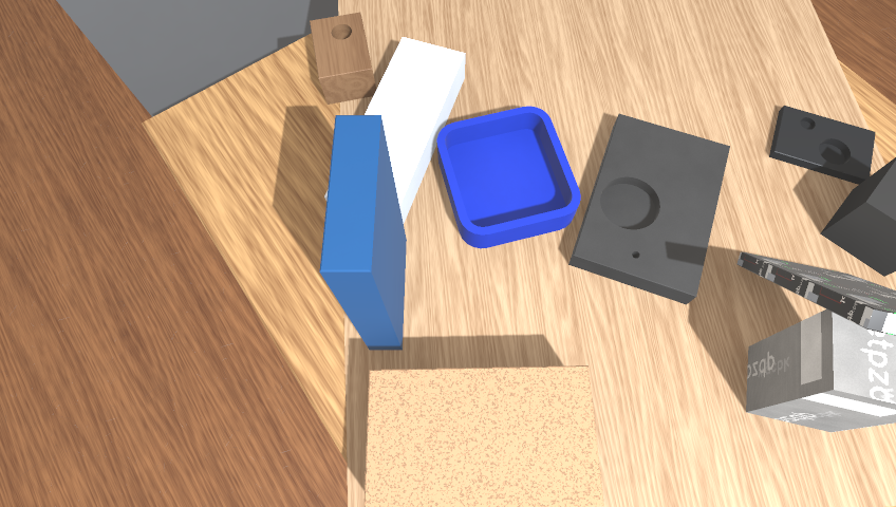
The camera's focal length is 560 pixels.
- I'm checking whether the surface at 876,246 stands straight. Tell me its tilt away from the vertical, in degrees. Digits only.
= 0
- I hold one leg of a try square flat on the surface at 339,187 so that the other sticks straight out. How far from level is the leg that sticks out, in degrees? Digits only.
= 90
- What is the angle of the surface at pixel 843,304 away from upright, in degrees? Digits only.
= 0
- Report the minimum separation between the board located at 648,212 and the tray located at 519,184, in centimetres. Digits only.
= 0.7
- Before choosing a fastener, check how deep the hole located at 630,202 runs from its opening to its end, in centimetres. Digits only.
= 1.0
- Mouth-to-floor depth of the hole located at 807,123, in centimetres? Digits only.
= 0.5
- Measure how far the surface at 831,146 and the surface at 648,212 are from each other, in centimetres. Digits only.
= 17.2
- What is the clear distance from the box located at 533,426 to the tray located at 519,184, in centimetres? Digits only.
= 10.0
